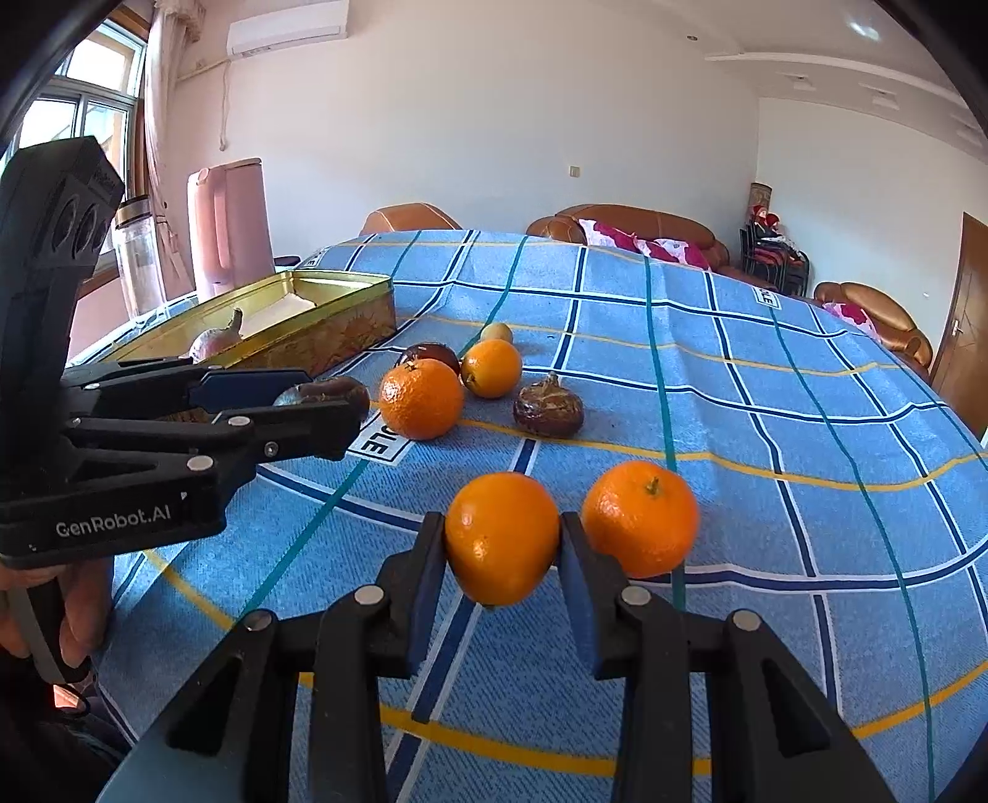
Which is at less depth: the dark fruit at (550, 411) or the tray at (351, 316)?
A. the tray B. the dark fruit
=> B
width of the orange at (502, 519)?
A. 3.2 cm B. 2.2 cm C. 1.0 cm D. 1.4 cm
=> A
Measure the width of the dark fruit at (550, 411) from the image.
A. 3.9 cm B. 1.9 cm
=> A
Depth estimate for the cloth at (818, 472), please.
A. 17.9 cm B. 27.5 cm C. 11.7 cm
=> A
